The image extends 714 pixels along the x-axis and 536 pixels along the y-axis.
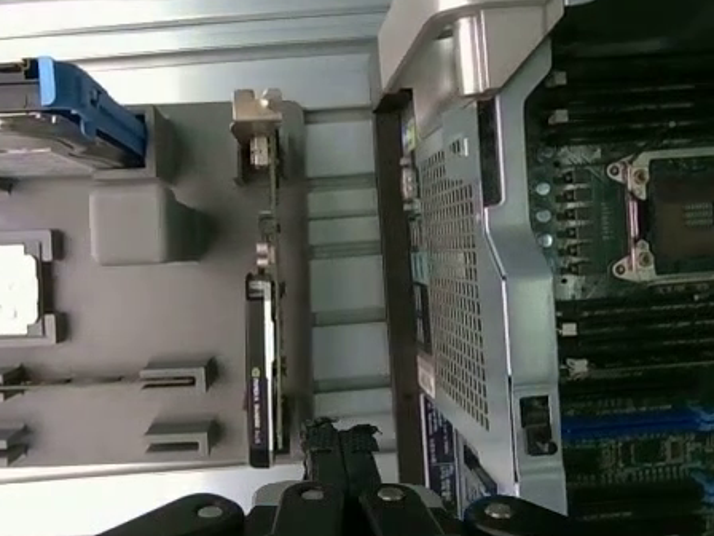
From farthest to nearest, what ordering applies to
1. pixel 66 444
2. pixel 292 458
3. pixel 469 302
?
1. pixel 66 444
2. pixel 292 458
3. pixel 469 302

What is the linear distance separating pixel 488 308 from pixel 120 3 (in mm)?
281

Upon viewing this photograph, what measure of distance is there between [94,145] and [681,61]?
0.32m

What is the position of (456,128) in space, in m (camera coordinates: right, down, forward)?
(0.035, -0.049, 0.225)

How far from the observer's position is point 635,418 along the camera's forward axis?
0.37 metres

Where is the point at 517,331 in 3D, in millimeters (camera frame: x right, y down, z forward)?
(52, 20, 209)

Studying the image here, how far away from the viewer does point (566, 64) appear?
0.36 metres

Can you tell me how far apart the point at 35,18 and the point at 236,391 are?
249 millimetres

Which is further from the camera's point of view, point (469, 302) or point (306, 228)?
point (306, 228)

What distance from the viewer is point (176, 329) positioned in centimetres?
35.8

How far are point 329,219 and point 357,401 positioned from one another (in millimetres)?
110

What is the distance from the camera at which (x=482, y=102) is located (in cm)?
22.3

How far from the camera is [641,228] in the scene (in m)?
0.37

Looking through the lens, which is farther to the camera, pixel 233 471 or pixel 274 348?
pixel 233 471

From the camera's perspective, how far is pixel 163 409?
0.36 m

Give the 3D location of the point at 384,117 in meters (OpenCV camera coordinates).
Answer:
(0.015, -0.085, 0.354)

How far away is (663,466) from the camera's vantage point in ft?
1.24

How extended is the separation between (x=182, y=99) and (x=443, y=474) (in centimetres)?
26.4

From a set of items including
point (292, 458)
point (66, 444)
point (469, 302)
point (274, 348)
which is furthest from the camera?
point (66, 444)

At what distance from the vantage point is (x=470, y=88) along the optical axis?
0.705ft

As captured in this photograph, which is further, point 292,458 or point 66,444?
point 66,444

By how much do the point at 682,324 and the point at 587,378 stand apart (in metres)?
0.06

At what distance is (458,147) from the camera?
0.22 metres
